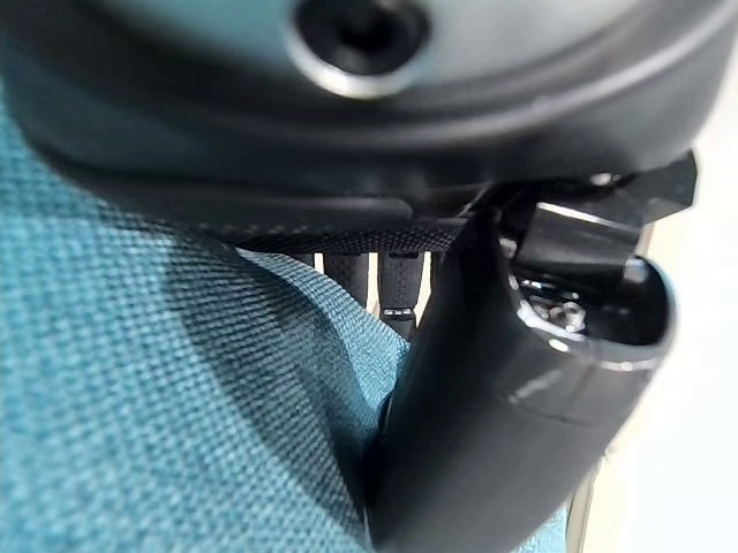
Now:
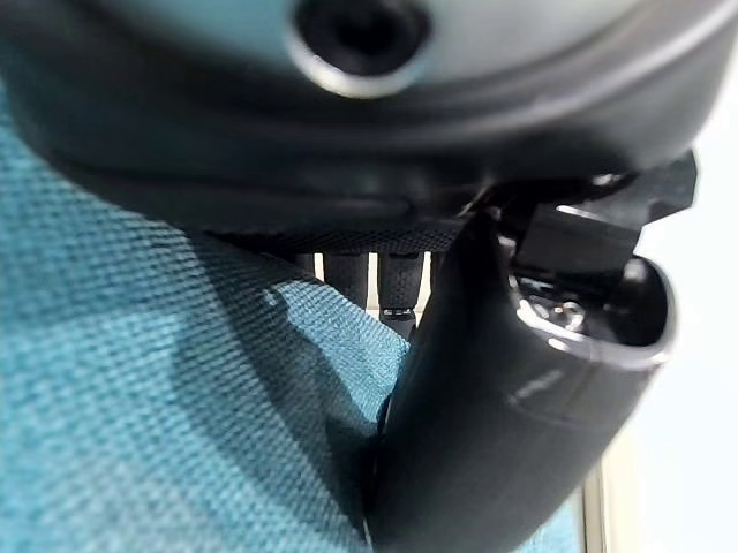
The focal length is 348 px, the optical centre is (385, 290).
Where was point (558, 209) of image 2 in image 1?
moved
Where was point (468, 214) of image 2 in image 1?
on the gripper
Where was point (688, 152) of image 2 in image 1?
on the gripper
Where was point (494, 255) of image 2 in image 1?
on the gripper
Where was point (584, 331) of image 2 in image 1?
on the gripper
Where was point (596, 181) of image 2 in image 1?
on the gripper
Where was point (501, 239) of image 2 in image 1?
on the gripper
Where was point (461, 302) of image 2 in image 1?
on the gripper
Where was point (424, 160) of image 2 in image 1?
on the gripper
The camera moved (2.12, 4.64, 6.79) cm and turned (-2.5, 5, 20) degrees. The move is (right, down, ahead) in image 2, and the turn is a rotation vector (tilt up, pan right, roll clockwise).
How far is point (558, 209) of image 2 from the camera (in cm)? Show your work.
In image 1: it moved, so can't triangulate
Estimated depth: about 6.1 cm
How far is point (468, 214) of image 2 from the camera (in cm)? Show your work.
In image 1: it moves with the camera, so can't triangulate
Estimated depth: about 7.4 cm
